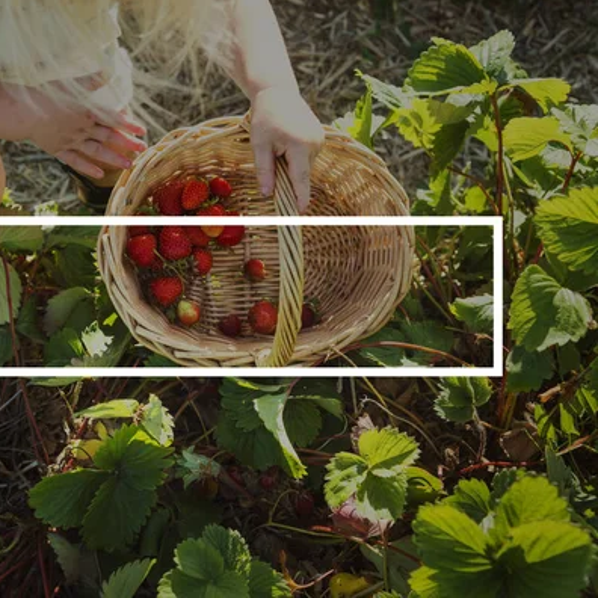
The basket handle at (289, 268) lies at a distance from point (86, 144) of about 0.22 m.
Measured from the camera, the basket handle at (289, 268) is 1.15 m away.
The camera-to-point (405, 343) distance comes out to 1.25 m.
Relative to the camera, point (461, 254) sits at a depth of 1.35 m.
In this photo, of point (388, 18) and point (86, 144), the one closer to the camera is point (86, 144).
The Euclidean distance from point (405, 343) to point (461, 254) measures 0.16 m.
